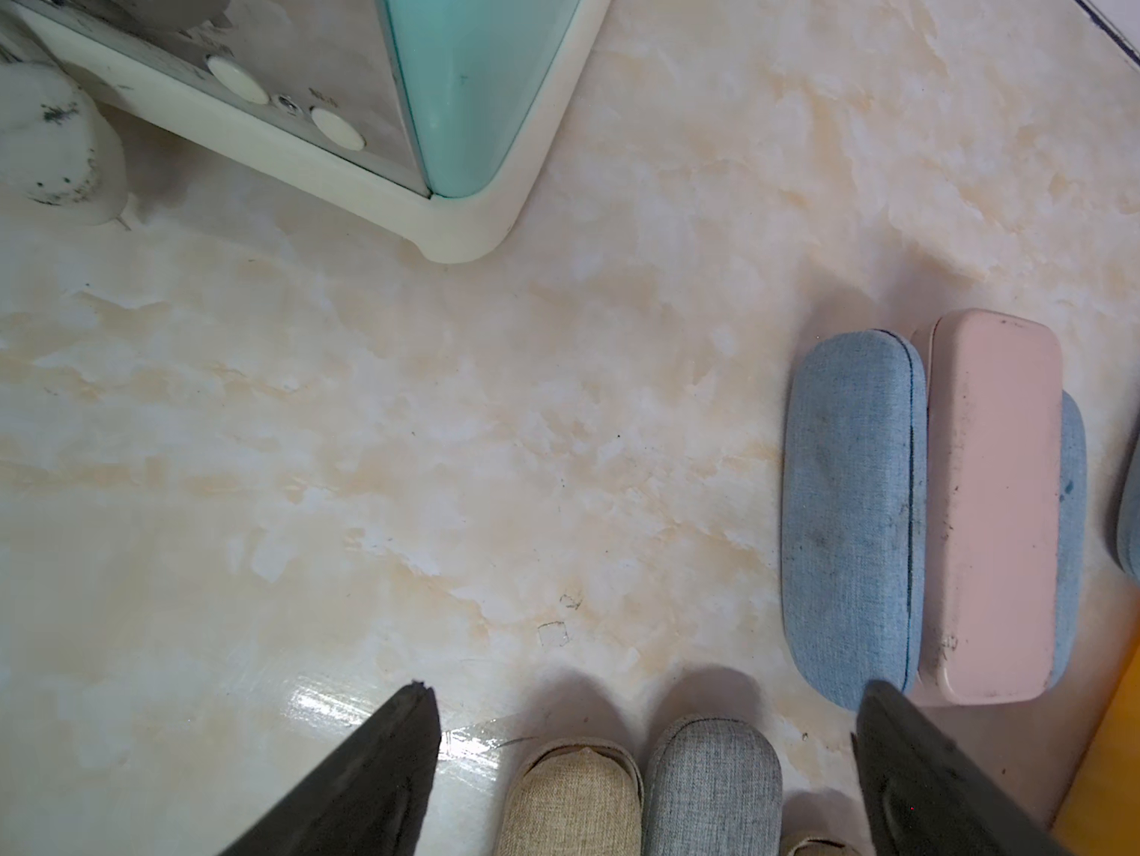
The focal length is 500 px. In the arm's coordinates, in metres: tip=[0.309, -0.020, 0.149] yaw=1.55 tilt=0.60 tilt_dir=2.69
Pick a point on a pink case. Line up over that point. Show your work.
Pink case: at (990, 354)
Going straight down, the gripper lands at: (554, 580)
Offset right in the picture ≈ 0.180 m
Offset up in the picture ≈ 0.093 m
Picture right, in the arm's axes = (cos(yaw), sin(yaw)) = (cos(1.55), sin(1.55)) = (0.021, 1.000)
Picture up, in the arm's axes = (-sin(yaw), cos(yaw)) = (-1.000, 0.021)
Move = offset right × picture right + offset up × picture up = 0.180 × (0.021, 1.000) + 0.093 × (-1.000, 0.021) = (-0.089, 0.182) m
Goal = tip + move = (0.309, -0.020) + (-0.089, 0.182) = (0.220, 0.162) m
Length of the move = √((-0.089)² + 0.182²) = 0.203 m
Lined up before moving (within 0.02 m)? 0.203 ≥ 0.02, so no
